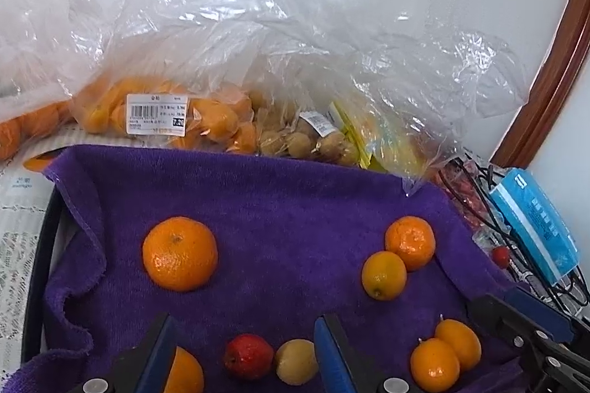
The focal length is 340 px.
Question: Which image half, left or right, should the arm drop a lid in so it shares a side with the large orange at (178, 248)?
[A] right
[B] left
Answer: [B]

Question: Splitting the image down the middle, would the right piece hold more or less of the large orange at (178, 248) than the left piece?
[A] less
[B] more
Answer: [A]

